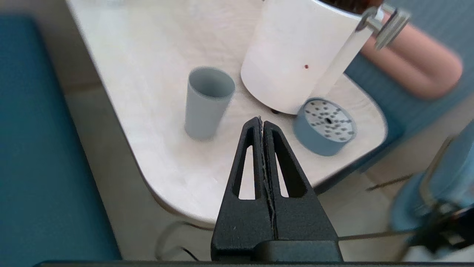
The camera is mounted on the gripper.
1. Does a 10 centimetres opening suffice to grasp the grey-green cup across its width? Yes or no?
yes
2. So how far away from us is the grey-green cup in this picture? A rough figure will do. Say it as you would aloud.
forty-two centimetres
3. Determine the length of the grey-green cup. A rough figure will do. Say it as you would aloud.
thirteen centimetres
